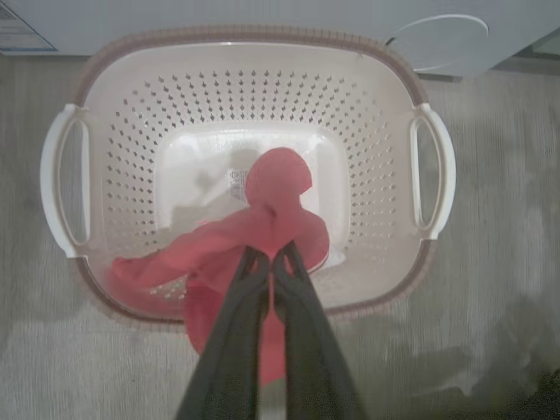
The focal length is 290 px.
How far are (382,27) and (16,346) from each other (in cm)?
57.3

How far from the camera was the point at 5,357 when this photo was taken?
33.8 centimetres

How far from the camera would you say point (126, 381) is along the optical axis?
1.175 feet

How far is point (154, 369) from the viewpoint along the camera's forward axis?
1.205 ft

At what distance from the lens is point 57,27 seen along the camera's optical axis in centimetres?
28.2

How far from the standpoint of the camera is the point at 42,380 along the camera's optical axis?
13.46 inches

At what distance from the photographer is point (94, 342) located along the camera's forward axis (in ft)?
1.176

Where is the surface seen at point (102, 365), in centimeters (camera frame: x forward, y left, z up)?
(35.5, 23.0, -20.2)

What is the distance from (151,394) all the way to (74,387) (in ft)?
0.320

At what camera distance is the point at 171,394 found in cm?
36.8

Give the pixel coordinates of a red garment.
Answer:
(276, 186)

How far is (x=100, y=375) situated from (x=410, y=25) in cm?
55.0

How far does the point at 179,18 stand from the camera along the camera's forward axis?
27.5 cm

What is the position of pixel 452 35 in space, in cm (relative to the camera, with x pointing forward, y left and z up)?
(31.4, -19.1, 19.4)
